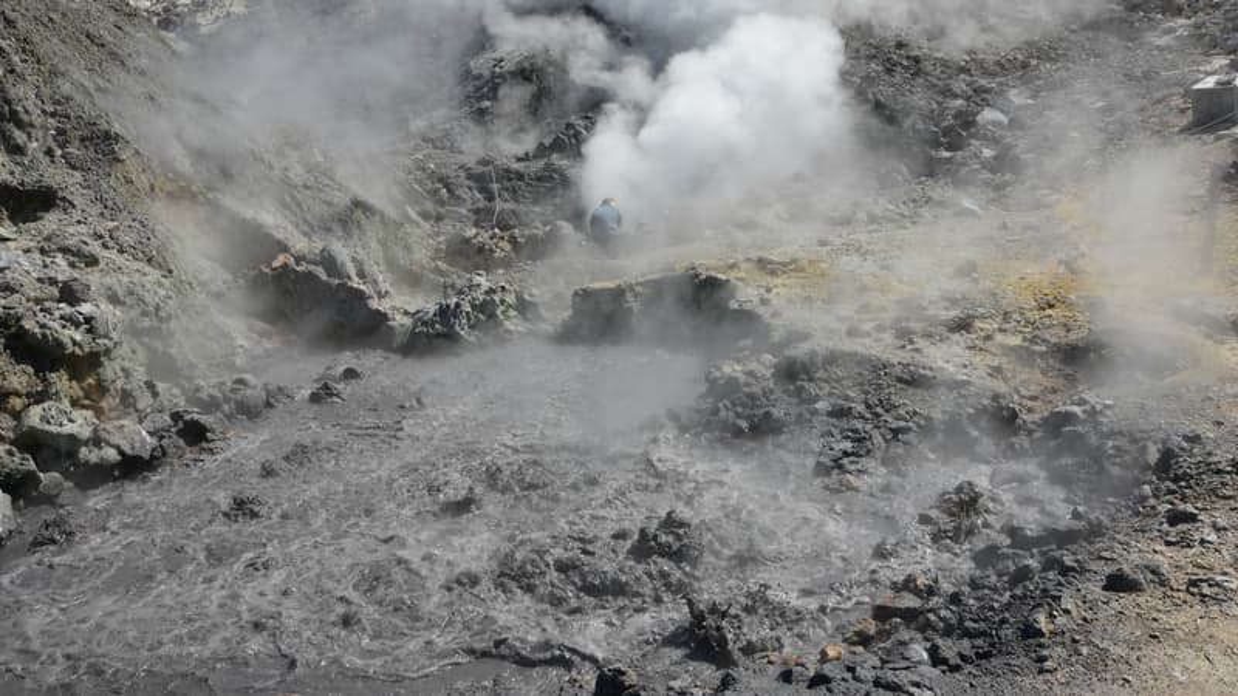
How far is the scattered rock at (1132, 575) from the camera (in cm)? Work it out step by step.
Endpoints: (1102, 585), (1169, 577)
Actual size ≈ 38.7 cm
Apparent size = √((1169 − 1102)² + (585 − 577)²) = 67 px
Focal length ≈ 1020 px
Distance from the camera = focal length × actual size ÷ apparent size = 1020 × 38.7 ÷ 67 = 589.2 cm
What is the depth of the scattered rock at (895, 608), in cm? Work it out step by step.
Endpoints: (871, 607), (926, 607)
Actual size ≈ 32.2 cm
Apparent size = 926 − 871 = 55 px
Distance from the camera = focal length × actual size ÷ apparent size = 1020 × 32.2 ÷ 55 = 597.2 cm
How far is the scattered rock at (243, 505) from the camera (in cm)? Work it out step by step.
Endpoints: (221, 510), (264, 509)
Actual size ≈ 32.4 cm
Apparent size = √((264 − 221)² + (510 − 509)²) = 43 px
Distance from the camera = focal length × actual size ÷ apparent size = 1020 × 32.4 ÷ 43 = 768.6 cm
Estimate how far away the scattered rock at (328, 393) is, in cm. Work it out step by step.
Endpoints: (308, 395), (343, 392)
Actual size ≈ 32.1 cm
Apparent size = √((343 − 308)² + (395 − 392)²) = 35 px
Distance from the camera = focal length × actual size ÷ apparent size = 1020 × 32.1 ÷ 35 = 935.5 cm
